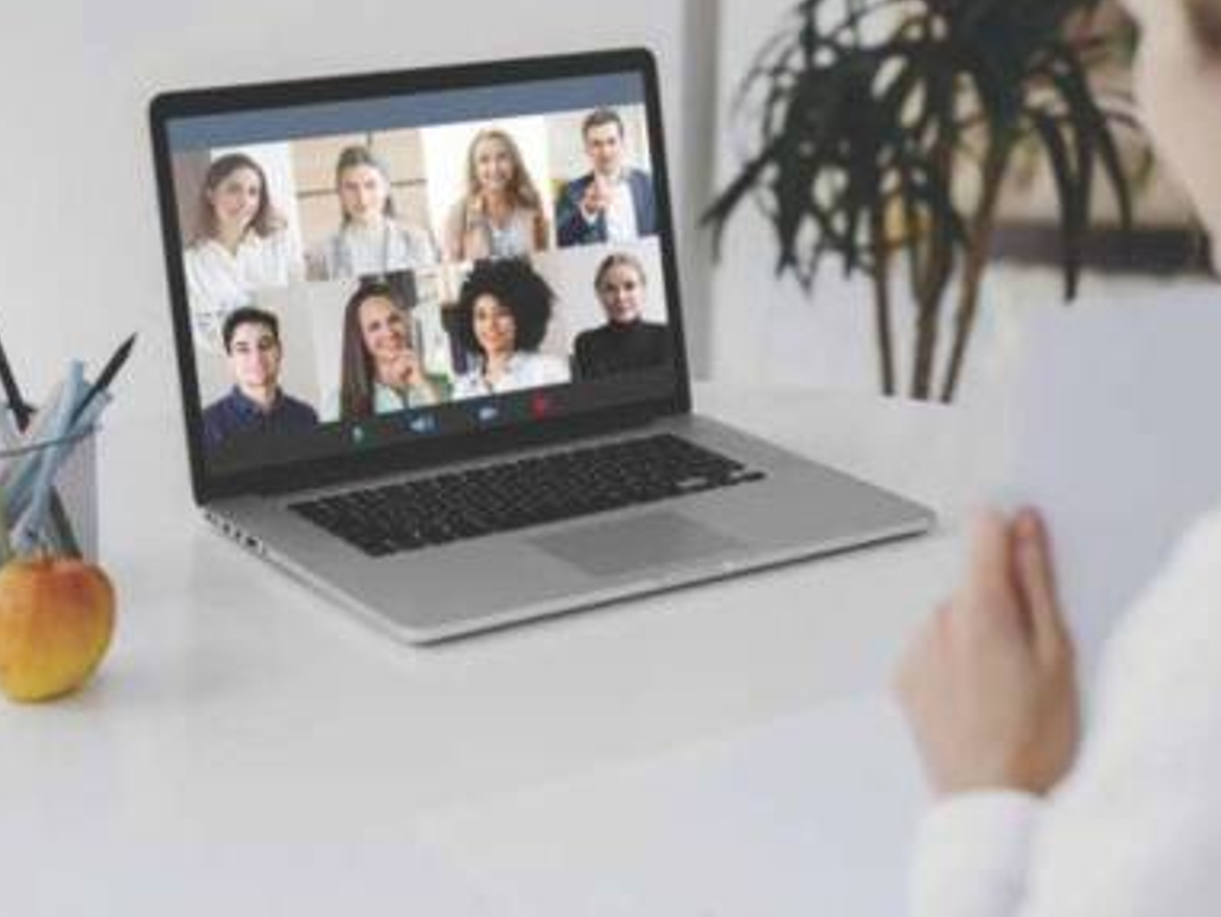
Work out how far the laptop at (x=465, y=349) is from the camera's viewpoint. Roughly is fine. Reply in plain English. About 7 ft.
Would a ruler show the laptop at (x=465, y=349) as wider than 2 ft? no
